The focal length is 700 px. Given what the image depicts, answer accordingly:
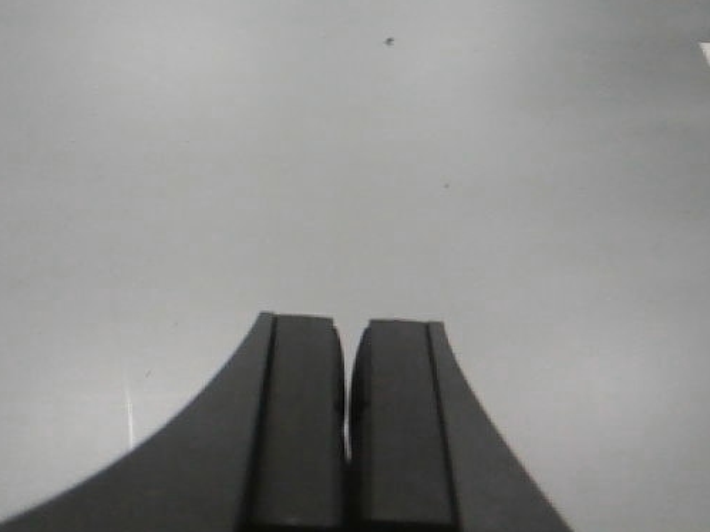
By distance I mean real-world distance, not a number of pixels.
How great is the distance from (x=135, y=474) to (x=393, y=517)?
0.090 feet

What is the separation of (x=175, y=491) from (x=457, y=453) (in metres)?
0.033

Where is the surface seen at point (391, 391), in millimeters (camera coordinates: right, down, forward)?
(5, 16, 95)

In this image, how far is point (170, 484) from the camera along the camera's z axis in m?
0.073

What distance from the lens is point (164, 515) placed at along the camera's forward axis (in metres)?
0.068

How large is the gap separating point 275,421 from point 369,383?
0.56 inches

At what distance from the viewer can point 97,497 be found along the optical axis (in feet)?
0.231

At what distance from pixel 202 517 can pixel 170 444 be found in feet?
0.051

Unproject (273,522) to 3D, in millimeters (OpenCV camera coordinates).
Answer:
(-8, 27, 76)

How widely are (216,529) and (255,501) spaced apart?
10mm

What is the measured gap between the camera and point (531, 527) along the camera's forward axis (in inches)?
2.88

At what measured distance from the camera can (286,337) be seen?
10.4cm

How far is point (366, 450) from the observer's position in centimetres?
8.6

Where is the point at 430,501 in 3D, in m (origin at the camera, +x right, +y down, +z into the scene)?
(0.008, 0.025, 0.079)

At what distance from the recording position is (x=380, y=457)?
0.279 feet

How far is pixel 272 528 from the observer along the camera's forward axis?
0.075 meters

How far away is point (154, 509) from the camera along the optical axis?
0.069 m
